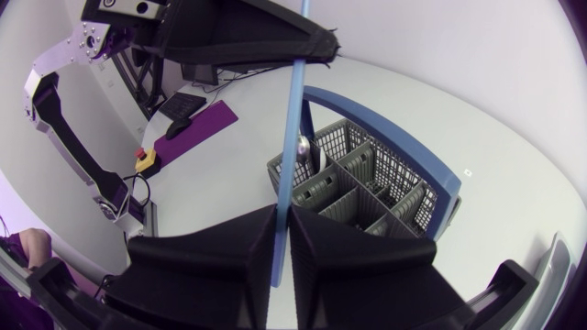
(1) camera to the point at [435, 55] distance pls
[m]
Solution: 0.458 meters.
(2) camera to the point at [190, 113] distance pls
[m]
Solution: 0.827 meters.
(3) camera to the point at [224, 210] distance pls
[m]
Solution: 0.408 meters.
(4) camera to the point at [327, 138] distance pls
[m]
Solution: 0.331 meters.
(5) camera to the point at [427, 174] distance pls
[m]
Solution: 0.109 meters.
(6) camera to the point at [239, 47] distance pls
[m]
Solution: 0.086 meters.
